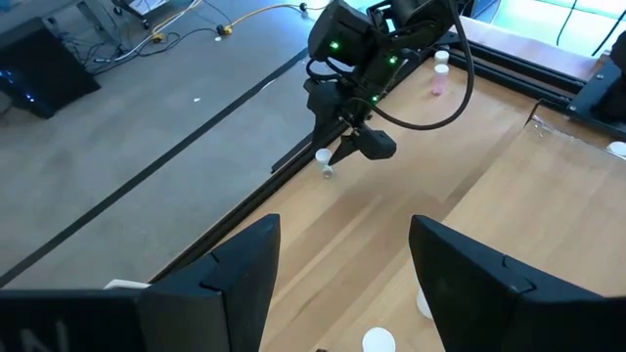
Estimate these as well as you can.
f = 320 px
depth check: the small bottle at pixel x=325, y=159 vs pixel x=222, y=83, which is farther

pixel x=222, y=83

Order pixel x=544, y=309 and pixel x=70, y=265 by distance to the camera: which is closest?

pixel x=544, y=309

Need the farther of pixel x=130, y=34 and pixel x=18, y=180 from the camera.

pixel x=130, y=34

